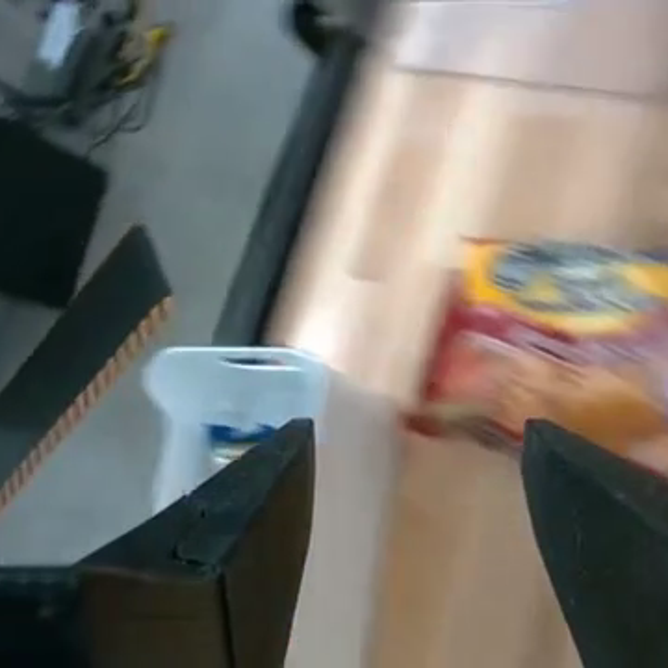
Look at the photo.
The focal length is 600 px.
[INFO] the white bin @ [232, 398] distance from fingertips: 28.0 centimetres
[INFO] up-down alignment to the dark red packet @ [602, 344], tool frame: down by 3.2 centimetres
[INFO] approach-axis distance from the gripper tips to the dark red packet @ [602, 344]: 13.9 centimetres
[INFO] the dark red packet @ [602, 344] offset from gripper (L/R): right by 8.8 centimetres
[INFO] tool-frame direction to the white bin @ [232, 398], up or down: down
